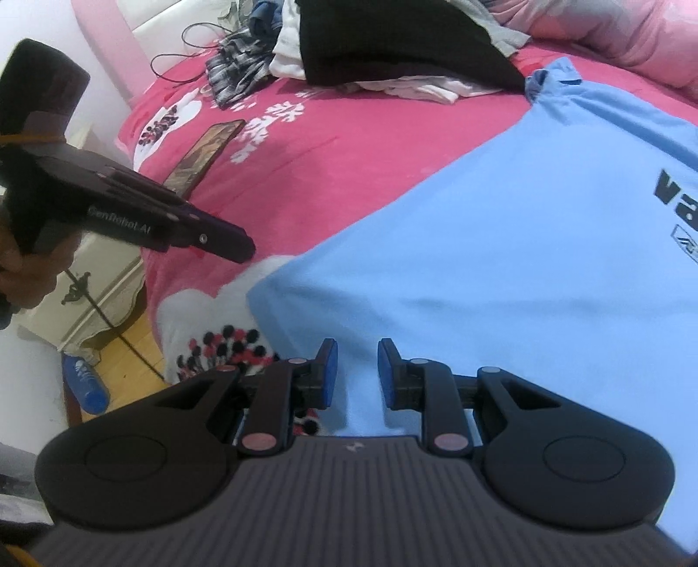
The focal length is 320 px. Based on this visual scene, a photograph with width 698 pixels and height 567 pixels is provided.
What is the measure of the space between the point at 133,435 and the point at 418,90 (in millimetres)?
404

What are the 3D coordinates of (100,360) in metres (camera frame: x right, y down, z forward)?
(-0.918, 0.318, 0.858)

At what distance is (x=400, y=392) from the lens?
8.9cm

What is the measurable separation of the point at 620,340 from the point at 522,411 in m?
0.170

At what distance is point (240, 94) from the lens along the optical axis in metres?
0.465

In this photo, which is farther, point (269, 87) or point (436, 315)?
point (269, 87)

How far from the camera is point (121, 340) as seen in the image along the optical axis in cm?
86.4

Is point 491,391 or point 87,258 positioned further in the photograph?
point 87,258

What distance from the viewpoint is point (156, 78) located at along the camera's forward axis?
73.3cm

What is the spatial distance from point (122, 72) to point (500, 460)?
1.173 meters

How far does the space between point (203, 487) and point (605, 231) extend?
0.923 ft

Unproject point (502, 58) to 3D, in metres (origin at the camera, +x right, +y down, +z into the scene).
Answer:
(0.180, -0.266, 0.308)

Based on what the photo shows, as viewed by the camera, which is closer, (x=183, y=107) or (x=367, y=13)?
(x=367, y=13)

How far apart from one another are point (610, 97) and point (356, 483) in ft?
1.366

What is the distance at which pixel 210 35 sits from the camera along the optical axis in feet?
2.462

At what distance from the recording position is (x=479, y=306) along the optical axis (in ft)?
0.645

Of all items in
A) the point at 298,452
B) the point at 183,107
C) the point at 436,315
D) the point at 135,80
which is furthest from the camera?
the point at 135,80

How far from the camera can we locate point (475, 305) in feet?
0.648

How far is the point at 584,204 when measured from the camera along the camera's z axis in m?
0.216

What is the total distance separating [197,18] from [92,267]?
0.812m

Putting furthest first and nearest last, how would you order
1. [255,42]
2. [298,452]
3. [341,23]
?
[255,42]
[341,23]
[298,452]

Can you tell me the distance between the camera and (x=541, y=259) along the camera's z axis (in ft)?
0.668

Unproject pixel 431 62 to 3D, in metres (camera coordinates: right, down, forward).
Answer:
(0.092, -0.260, 0.333)
